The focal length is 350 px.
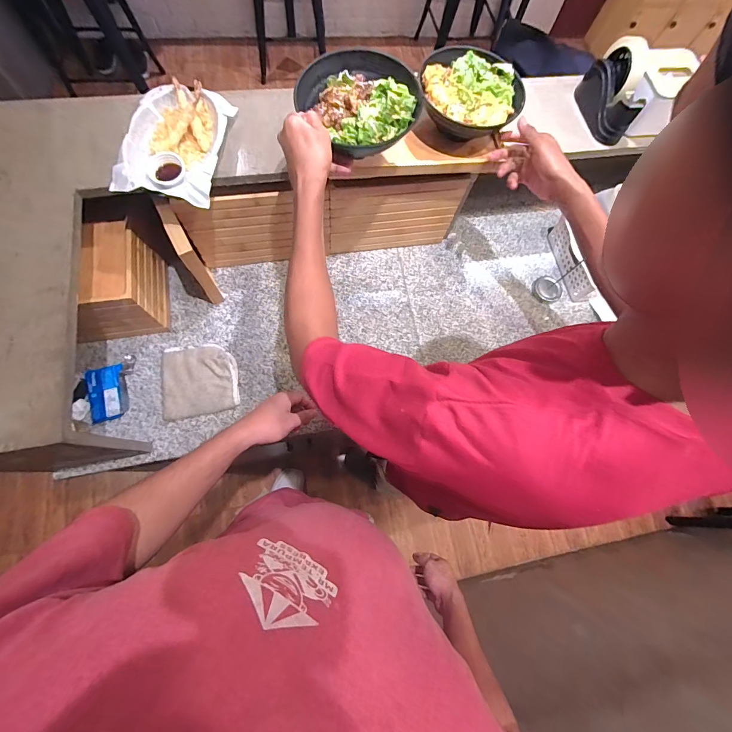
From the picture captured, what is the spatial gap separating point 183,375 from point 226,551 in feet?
1.778

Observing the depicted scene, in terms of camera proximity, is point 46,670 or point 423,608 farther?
point 423,608

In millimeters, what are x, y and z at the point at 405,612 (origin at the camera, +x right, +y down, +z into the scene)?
(36, 223, 316)

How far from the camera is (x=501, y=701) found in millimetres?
441

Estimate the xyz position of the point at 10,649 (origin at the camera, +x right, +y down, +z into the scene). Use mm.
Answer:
(-181, 144, 178)

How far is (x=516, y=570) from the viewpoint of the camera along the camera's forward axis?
137.4cm

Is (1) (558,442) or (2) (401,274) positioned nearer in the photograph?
(1) (558,442)

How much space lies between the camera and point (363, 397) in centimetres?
37.0

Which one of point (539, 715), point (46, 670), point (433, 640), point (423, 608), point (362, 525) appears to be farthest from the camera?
point (539, 715)

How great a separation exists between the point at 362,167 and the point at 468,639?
0.783 meters

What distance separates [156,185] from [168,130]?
102mm

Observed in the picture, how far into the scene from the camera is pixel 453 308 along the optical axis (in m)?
0.828

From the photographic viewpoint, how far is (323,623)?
0.822ft

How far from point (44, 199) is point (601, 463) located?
2.790ft

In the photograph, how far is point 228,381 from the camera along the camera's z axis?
727 mm

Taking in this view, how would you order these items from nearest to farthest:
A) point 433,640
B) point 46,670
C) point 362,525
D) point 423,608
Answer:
point 46,670 → point 433,640 → point 423,608 → point 362,525

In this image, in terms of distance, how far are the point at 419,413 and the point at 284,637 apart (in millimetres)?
182

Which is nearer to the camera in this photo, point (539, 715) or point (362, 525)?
point (362, 525)

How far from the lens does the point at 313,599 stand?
26.4 centimetres

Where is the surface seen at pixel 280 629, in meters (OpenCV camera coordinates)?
(-0.055, 0.169, 0.224)

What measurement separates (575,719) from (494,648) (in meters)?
0.289

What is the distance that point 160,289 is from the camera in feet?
2.418

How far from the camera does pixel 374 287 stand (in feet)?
2.712
